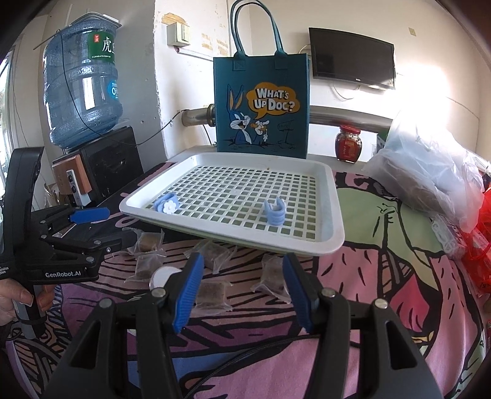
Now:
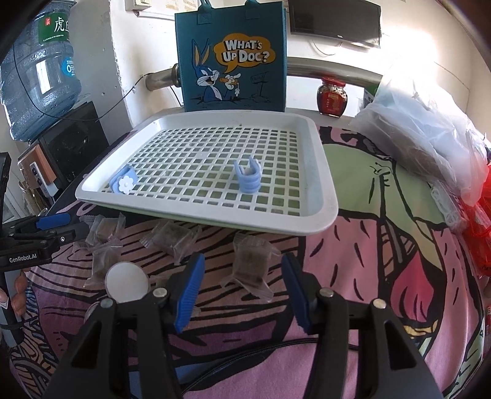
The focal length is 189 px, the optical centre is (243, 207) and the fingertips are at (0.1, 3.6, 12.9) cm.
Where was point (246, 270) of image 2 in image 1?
[271, 280]
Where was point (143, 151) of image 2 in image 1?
[181, 182]
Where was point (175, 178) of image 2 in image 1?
[213, 208]
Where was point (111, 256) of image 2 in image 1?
[155, 263]
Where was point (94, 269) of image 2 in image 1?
[138, 270]
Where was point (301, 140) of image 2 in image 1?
[319, 184]
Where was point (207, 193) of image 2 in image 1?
[241, 223]
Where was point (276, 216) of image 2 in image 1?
[295, 240]
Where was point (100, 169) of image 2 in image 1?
[142, 191]
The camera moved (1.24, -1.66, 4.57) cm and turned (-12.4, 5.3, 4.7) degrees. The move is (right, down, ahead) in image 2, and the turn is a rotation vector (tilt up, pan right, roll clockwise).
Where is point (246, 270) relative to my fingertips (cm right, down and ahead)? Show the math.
In image 1: (271, 280)
Lens distortion: too large to triangulate
Estimated depth ≈ 13.2 cm
Right of the camera ≈ 0.2 cm
Down from the camera ≈ 4.6 cm
From the fingertips = (right, down, depth) − fingertips = (0.2, 4.6, 13.2) − (0.1, 3.6, 12.9) = (0.1, 1.0, 0.3) cm
Would the fingertips close on that exact spot? yes
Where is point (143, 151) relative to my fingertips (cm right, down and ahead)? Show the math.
In image 1: (181, 182)
Lens distortion: too large to triangulate
Estimated depth ≈ 28.2 cm
Right of the camera ≈ -17.2 cm
Down from the camera ≈ -9.6 cm
From the fingertips = (right, down, depth) − fingertips = (-17.2, -9.6, 28.2) − (0.1, 3.6, 12.9) = (-17.3, -13.2, 15.3) cm
Would the fingertips close on that exact spot? no
